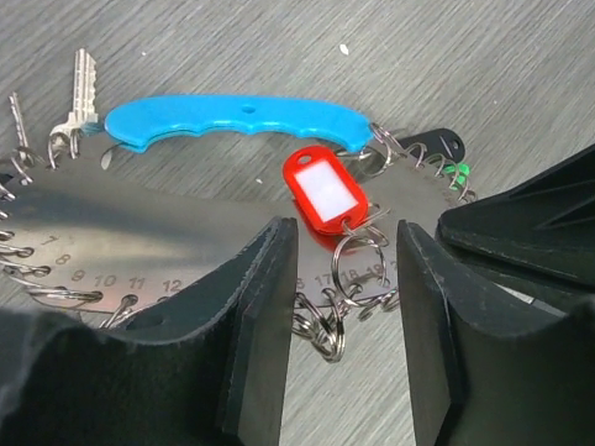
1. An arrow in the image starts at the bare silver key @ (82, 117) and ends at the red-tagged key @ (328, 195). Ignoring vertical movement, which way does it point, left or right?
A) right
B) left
A)
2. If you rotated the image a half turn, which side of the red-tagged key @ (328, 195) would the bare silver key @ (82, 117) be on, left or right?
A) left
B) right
B)
